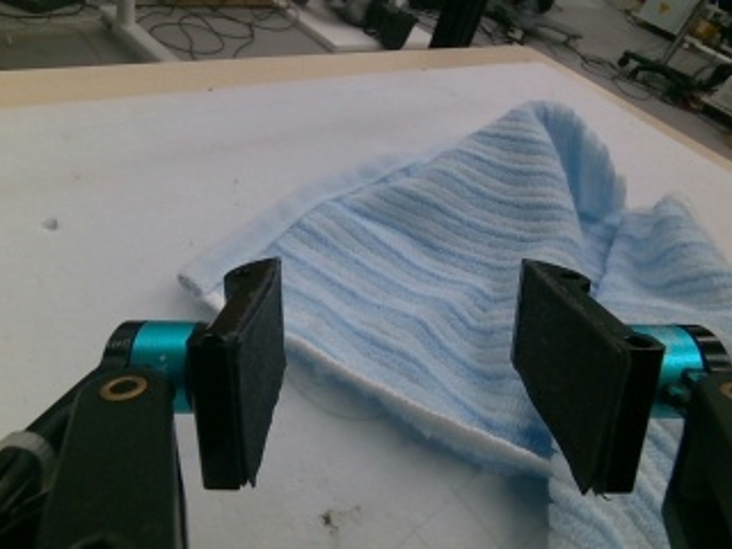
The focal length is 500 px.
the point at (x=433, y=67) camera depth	45 centimetres
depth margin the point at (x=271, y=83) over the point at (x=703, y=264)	10 centimetres
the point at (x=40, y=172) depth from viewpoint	21 centimetres
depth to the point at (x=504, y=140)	26 centimetres
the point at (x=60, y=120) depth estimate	25 centimetres
